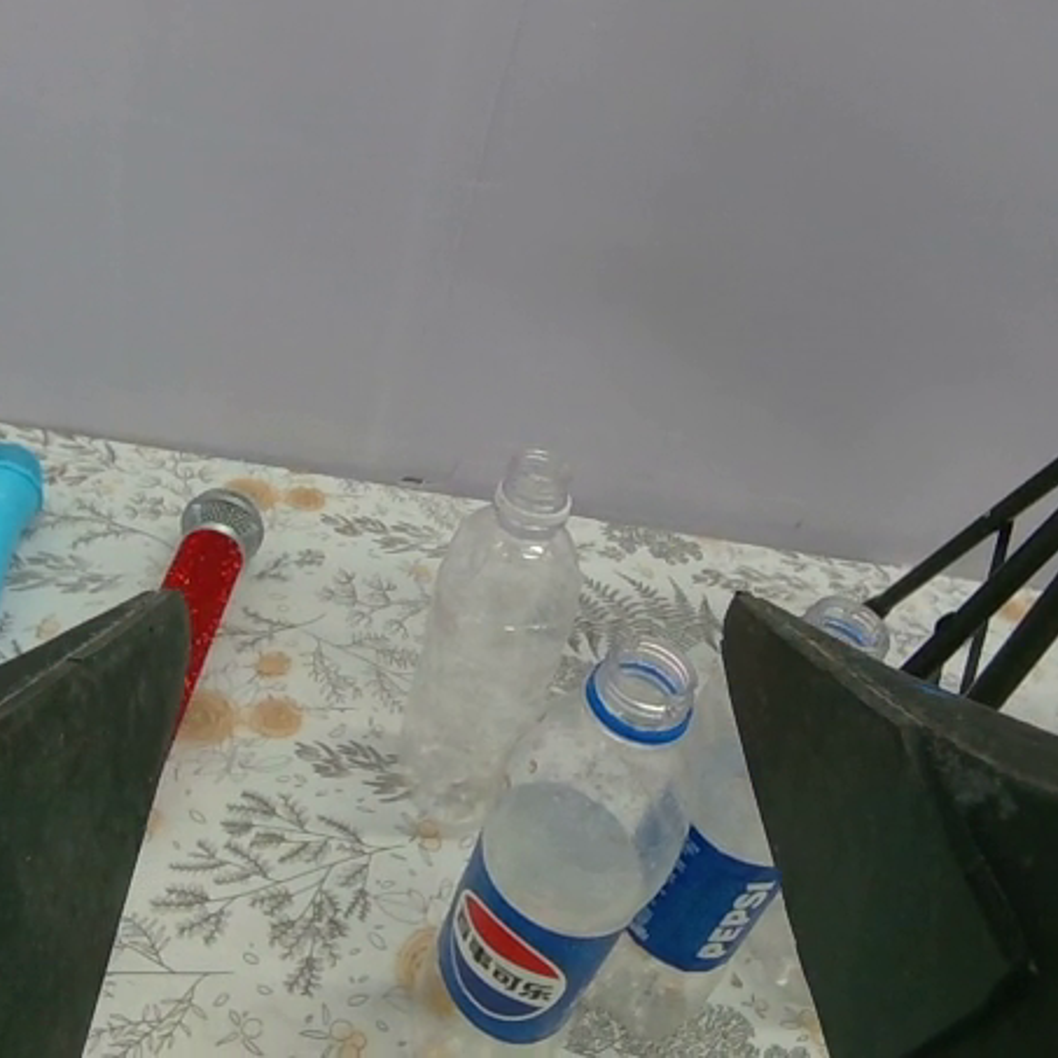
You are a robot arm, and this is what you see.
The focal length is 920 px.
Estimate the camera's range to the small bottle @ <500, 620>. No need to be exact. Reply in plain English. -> Measured from the camera, the small bottle @ <500, 620> is 39 centimetres away.
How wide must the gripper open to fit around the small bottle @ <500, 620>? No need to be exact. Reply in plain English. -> A grasp on the small bottle @ <500, 620> requires a jaw opening of about 6 centimetres.
